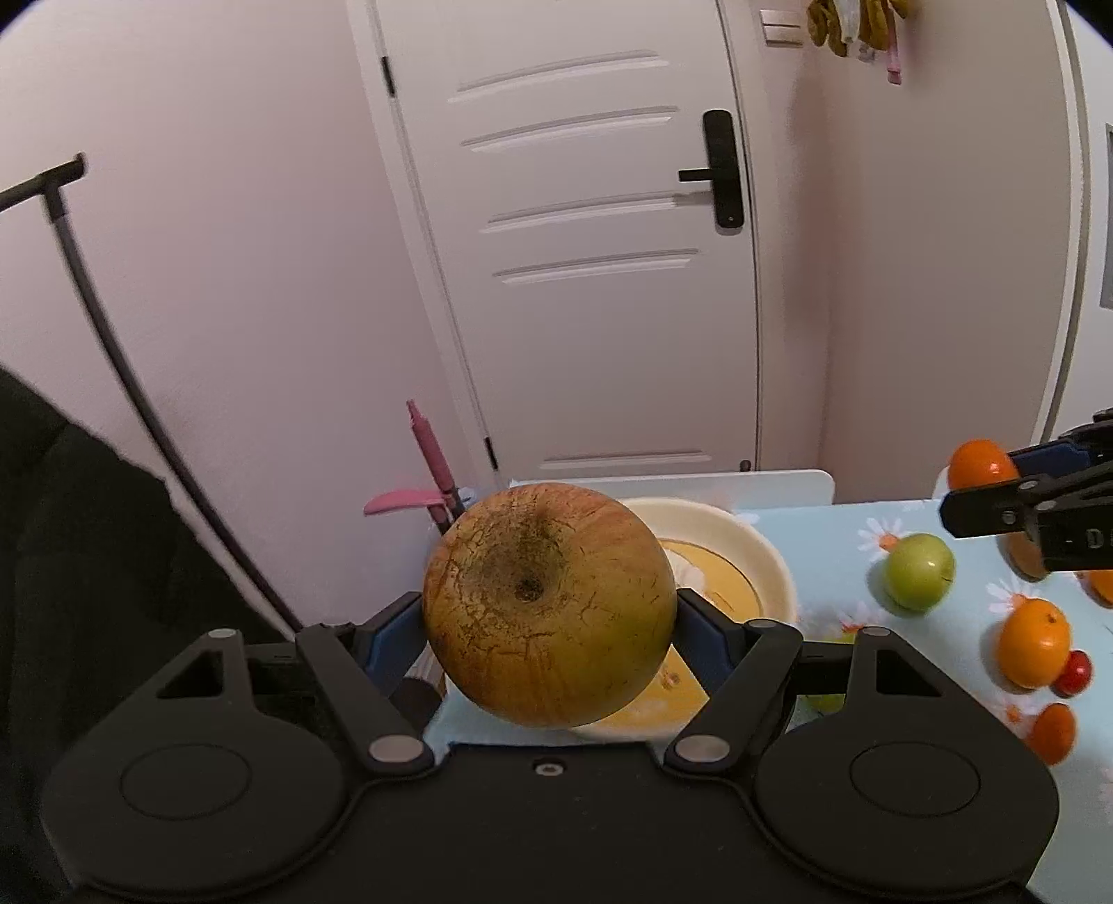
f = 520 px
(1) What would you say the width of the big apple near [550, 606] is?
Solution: 2.6in.
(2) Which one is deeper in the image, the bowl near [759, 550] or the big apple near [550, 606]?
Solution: The bowl.
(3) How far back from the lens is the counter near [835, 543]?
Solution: 14.3in.
